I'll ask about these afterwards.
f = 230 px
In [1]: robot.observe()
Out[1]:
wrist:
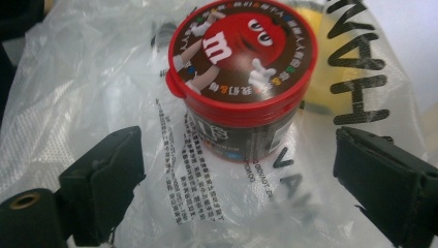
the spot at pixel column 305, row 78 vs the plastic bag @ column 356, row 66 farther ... the plastic bag @ column 356, row 66
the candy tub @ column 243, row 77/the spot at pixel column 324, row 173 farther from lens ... the spot at pixel column 324, row 173
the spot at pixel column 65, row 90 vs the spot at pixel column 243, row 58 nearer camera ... the spot at pixel column 243, row 58
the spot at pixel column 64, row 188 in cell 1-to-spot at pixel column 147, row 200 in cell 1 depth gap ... 0.08 meters
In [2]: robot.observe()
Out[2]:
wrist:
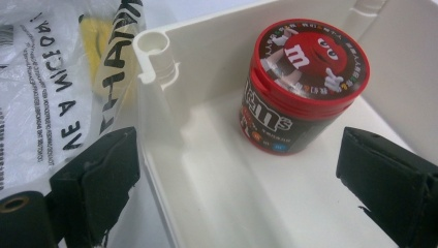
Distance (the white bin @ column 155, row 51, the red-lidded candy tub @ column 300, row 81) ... 0.08 meters
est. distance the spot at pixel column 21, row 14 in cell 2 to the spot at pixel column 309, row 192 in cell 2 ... 0.32 meters
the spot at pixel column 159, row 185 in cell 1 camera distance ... 0.14 meters
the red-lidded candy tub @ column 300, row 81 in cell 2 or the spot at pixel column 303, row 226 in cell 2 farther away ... the spot at pixel column 303, row 226 in cell 2
